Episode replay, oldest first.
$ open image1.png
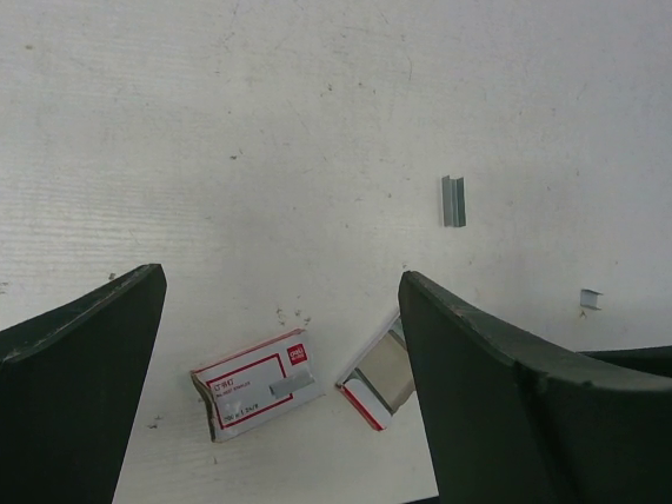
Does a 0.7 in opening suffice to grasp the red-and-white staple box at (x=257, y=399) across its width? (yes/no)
no
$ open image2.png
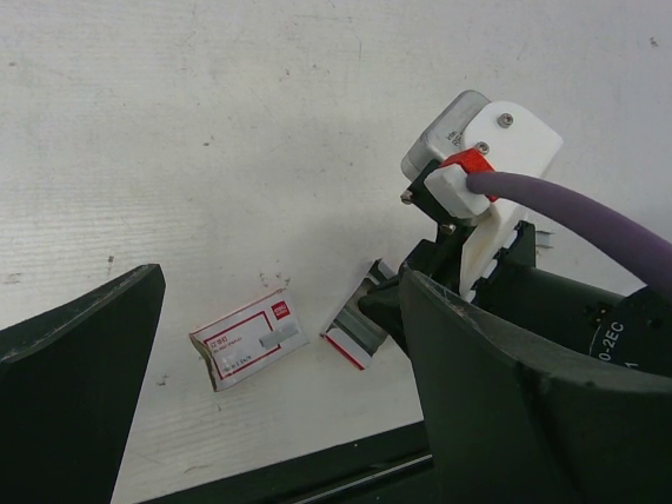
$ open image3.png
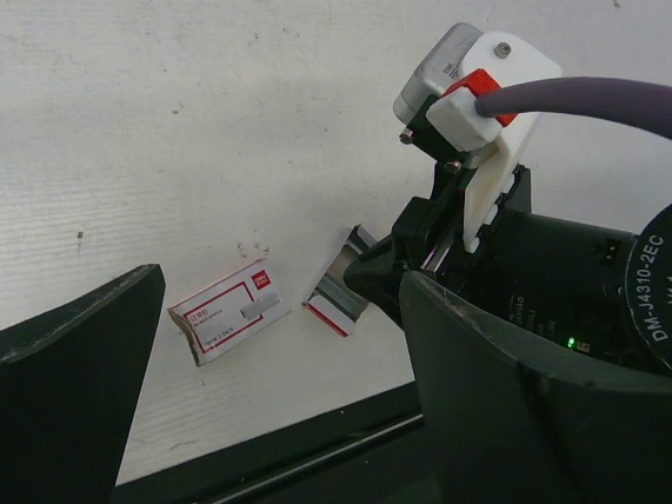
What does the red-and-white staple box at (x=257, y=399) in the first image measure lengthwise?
2.4 in or so.
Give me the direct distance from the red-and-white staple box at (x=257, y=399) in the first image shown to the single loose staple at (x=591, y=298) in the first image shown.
Roughly 11.0 in.
